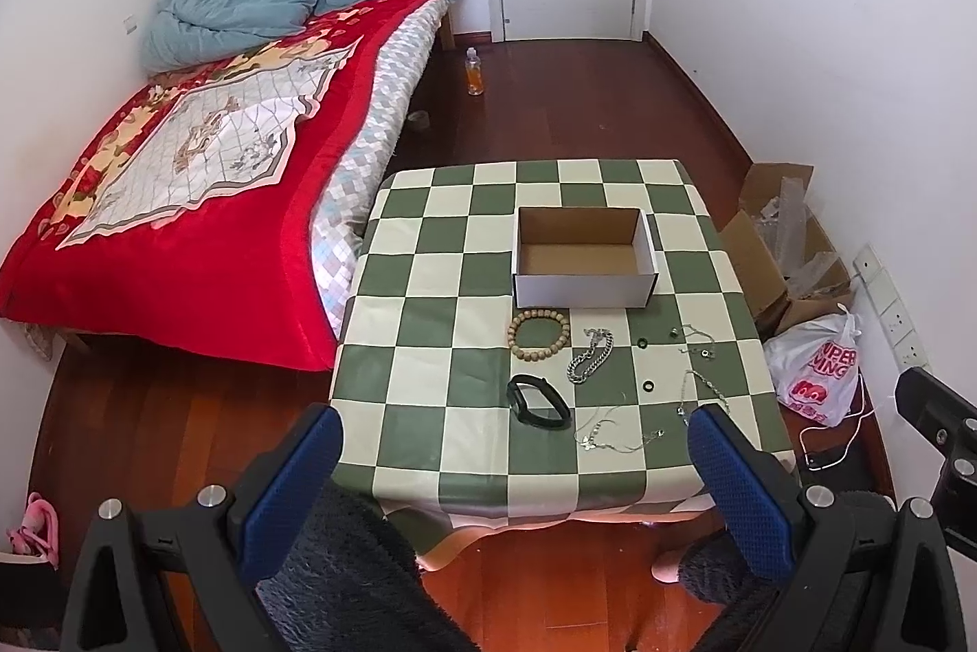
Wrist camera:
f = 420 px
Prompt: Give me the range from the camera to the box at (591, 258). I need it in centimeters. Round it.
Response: About 61 centimeters

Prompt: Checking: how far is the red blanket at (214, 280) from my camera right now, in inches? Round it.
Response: About 25 inches

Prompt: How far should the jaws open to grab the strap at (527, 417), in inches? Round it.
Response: About 3 inches

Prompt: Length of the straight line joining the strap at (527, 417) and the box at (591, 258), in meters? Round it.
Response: About 0.26 meters

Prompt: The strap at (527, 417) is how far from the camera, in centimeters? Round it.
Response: About 46 centimeters

